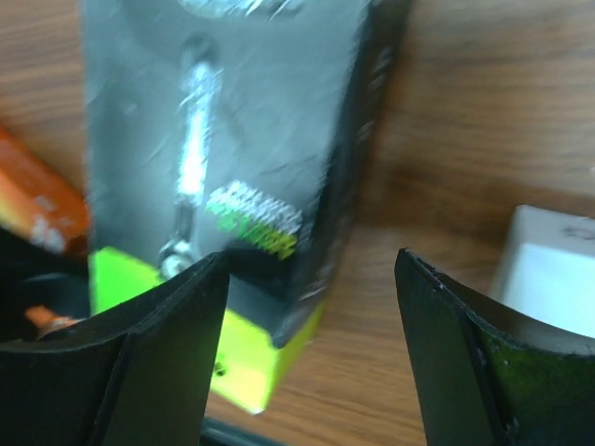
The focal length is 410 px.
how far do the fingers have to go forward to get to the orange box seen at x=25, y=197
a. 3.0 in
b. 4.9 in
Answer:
a. 3.0 in
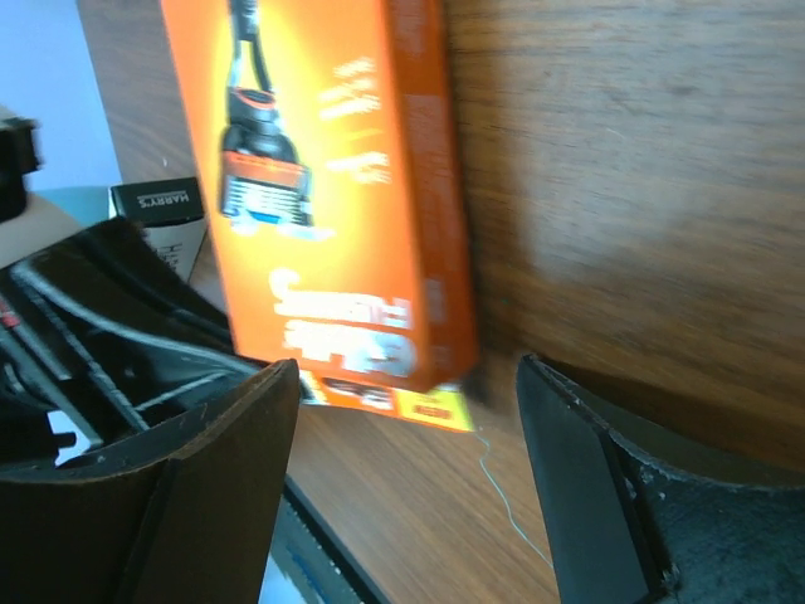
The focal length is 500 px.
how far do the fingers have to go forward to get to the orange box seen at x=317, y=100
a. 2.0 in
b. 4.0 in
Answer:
a. 2.0 in
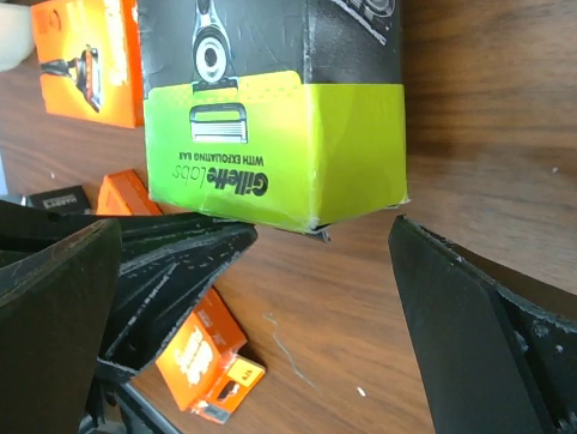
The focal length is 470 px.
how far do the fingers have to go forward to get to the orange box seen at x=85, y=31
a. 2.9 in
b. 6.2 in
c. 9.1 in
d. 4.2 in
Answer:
c. 9.1 in
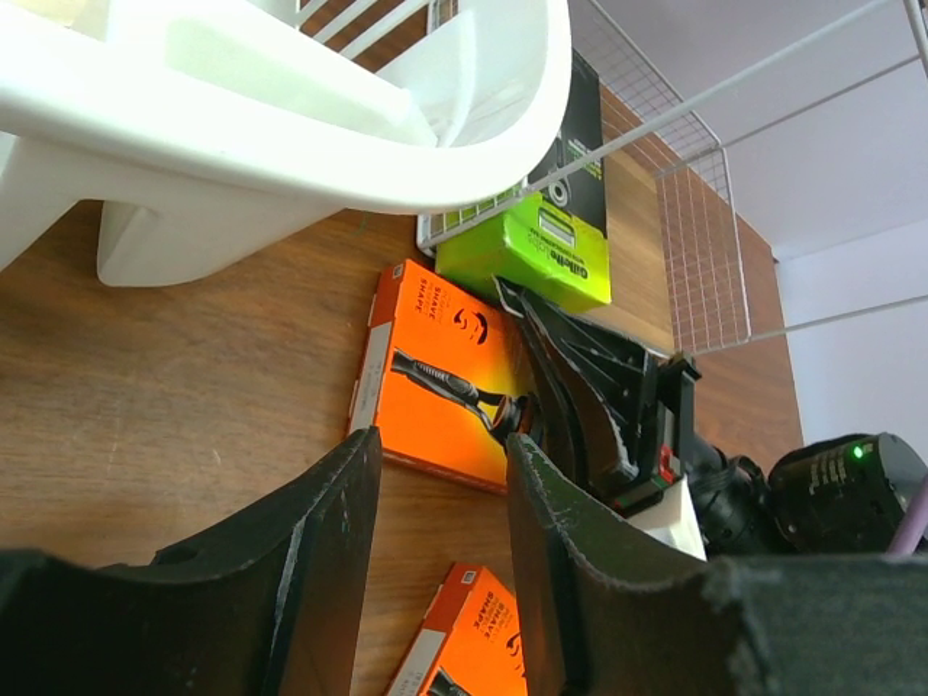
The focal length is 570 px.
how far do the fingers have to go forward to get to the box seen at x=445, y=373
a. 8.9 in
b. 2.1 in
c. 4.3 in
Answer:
c. 4.3 in
